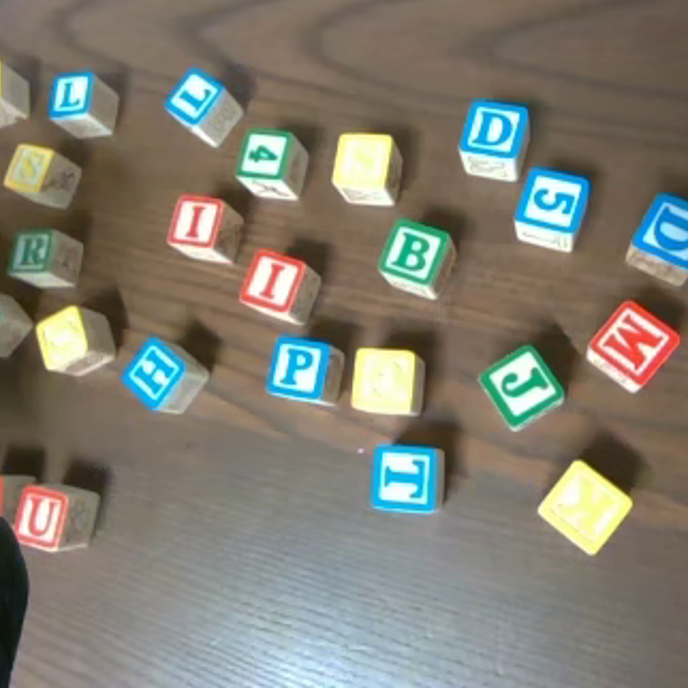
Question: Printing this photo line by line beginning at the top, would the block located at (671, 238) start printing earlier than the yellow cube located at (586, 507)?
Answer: yes

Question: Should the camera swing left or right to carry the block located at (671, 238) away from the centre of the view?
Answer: left

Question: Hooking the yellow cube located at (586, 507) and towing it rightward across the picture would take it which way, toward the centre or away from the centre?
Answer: away from the centre

